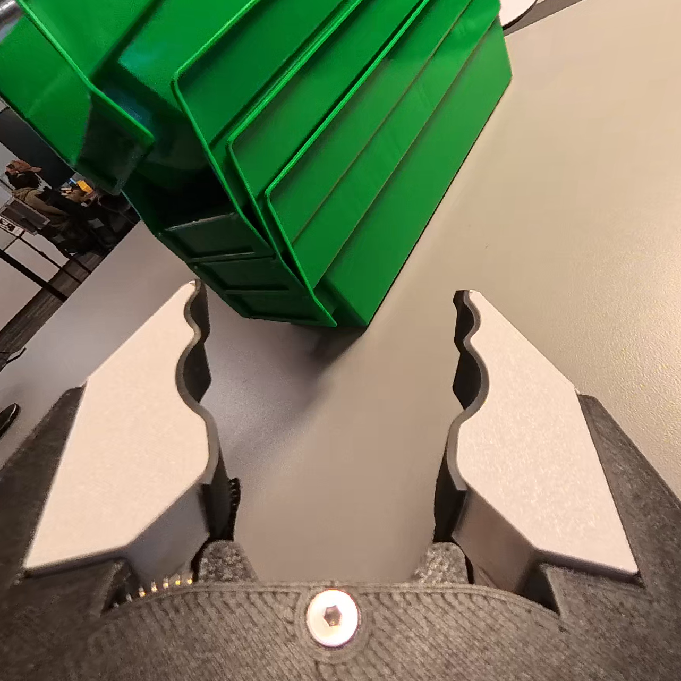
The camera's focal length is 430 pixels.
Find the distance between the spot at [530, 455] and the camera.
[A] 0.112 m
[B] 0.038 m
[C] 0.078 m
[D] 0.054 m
C

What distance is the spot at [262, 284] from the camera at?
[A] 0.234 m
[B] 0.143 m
A

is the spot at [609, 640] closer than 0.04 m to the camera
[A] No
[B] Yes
A

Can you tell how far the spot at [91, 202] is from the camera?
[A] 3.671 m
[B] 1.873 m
A

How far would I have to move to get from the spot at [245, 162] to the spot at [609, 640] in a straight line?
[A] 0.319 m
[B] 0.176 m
B

